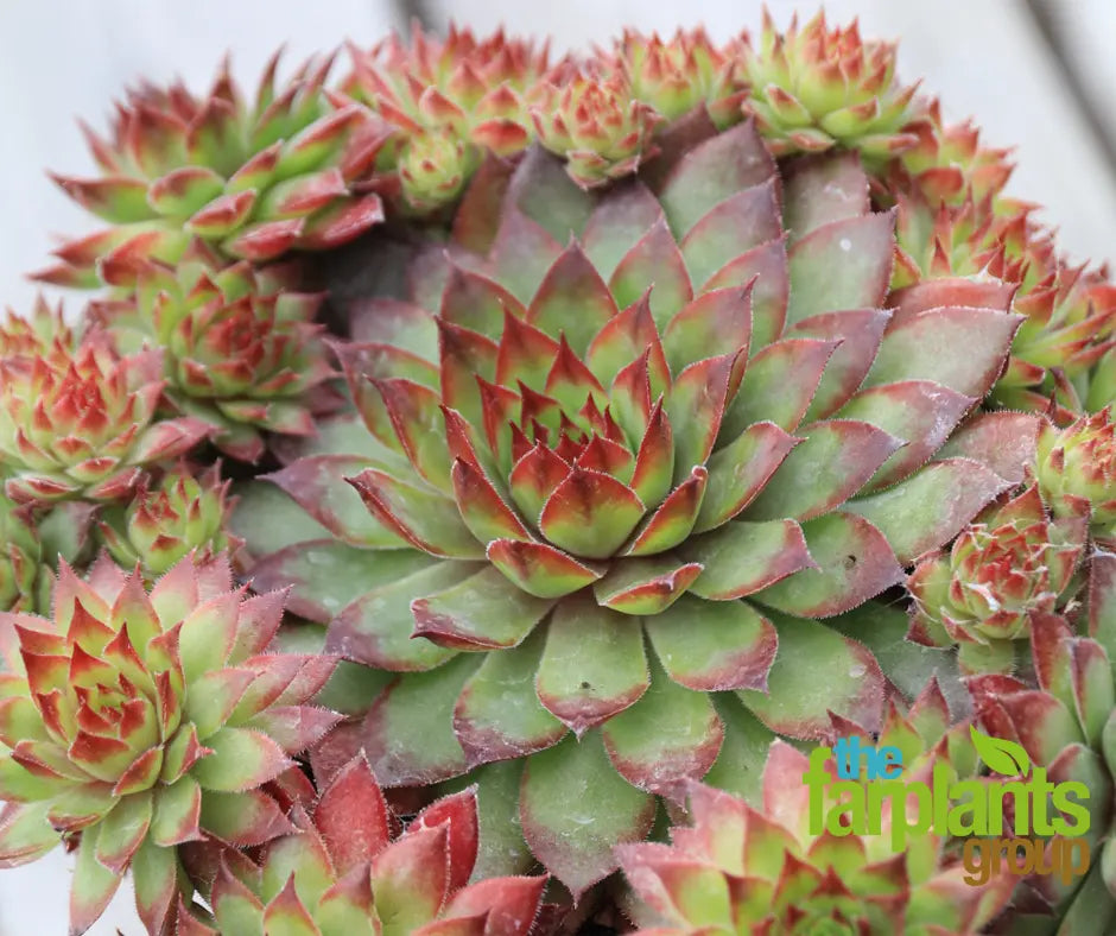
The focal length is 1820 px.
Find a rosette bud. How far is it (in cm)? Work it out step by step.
Location: (224, 175)
Edges: (37, 274), (388, 132)
Size in pixels = sqrt((388 - 37)^2 + (274 - 132)^2) = 379 px
Actual size ≈ 4.9 cm
Depth = focal length * actual size / size in pixels = 1820 * 4.9 / 379 = 23.5 cm
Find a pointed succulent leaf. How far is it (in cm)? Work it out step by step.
Location: (569, 816)
Edges: (568, 738), (593, 884)
Size in pixels = sqrt((593 - 568)^2 + (884 - 738)^2) = 148 px
Actual size ≈ 1.6 cm
Depth = focal length * actual size / size in pixels = 1820 * 1.6 / 148 = 19.7 cm
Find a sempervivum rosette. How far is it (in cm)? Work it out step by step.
Location: (633, 476)
Edges: (324, 756), (888, 257)
Size in pixels = sqrt((888 - 324)^2 + (756 - 257)^2) = 753 px
Actual size ≈ 8.6 cm
Depth = focal length * actual size / size in pixels = 1820 * 8.6 / 753 = 20.8 cm
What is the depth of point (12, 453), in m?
0.216
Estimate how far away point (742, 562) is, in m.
0.201
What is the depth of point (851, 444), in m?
0.201
